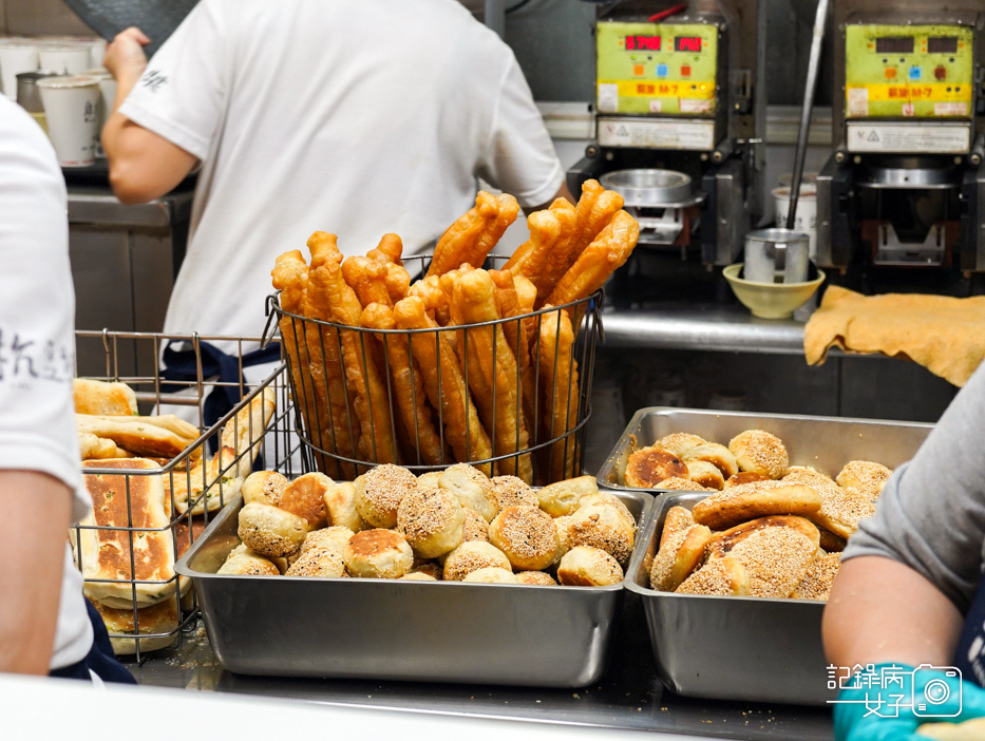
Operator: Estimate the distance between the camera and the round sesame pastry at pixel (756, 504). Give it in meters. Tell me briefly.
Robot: Looks like 1.83m.
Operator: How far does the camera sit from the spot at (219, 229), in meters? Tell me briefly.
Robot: Its depth is about 2.89m.
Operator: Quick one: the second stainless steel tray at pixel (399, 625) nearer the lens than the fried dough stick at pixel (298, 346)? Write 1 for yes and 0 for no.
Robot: 1
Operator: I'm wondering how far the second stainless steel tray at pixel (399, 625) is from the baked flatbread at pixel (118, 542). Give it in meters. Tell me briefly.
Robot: Estimated: 0.33m.
